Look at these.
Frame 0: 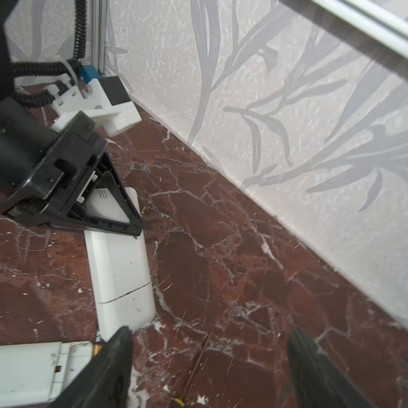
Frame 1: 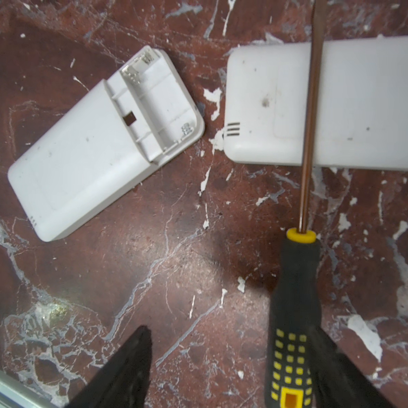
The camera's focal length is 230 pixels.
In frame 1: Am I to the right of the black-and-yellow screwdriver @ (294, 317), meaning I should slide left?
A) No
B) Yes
A)
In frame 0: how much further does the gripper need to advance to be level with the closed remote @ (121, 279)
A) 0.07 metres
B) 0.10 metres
B)
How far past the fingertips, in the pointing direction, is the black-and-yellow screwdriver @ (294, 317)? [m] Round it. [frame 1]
0.01 metres.
